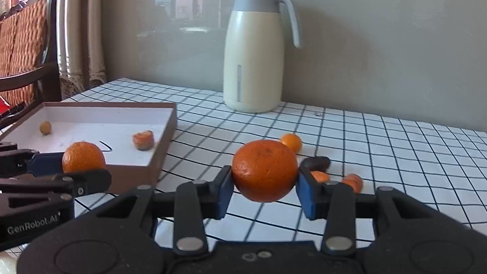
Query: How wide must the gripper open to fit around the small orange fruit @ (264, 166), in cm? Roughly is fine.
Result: 3 cm
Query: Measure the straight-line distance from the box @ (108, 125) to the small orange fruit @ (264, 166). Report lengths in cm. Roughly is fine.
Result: 44 cm
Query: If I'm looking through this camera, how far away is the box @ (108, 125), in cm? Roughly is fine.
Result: 44 cm
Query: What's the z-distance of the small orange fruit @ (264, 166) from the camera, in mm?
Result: 126 mm
